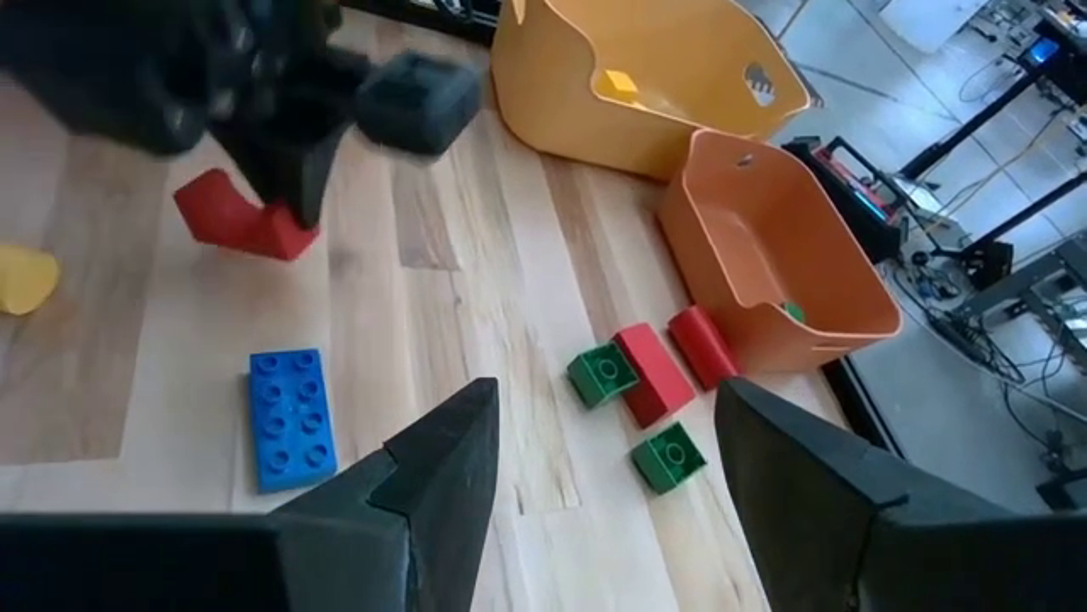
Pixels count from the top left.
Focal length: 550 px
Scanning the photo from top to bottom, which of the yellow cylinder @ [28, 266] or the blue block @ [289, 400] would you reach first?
the yellow cylinder

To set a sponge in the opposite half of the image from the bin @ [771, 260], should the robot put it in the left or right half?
left

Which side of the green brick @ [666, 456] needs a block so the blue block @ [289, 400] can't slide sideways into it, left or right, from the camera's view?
left

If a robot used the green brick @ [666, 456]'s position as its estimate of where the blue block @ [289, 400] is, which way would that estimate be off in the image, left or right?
right

